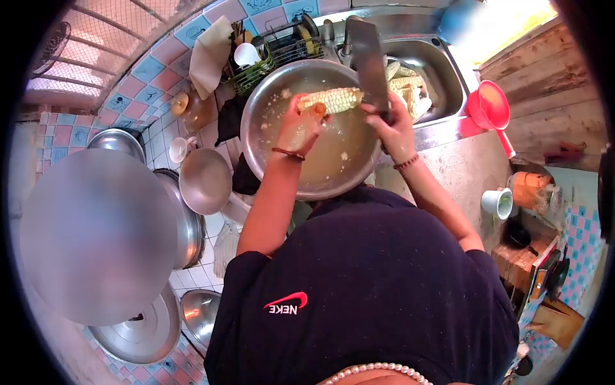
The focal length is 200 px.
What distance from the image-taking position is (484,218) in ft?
4.115

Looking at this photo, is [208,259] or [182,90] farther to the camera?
[208,259]

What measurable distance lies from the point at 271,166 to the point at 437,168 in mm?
1377

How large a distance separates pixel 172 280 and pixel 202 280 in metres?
0.204

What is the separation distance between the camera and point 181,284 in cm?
70.0

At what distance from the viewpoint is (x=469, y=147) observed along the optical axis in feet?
4.001

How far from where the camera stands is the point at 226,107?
597 millimetres

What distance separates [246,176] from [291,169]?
0.356m

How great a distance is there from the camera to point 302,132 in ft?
1.113

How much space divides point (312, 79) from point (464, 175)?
144.8cm

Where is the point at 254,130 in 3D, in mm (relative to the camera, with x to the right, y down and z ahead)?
(-165, -180, 523)

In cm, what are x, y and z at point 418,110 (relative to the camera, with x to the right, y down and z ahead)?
(36.7, -28.9, 57.1)

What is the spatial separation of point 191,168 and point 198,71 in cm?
32.4

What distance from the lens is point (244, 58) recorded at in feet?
1.338

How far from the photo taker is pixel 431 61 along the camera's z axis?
25.05 inches

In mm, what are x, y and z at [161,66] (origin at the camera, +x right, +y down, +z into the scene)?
(-470, -397, 380)

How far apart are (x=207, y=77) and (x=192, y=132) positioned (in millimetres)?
227

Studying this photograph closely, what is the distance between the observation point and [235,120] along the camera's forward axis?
0.608 m

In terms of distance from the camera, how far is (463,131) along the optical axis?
21.21 inches
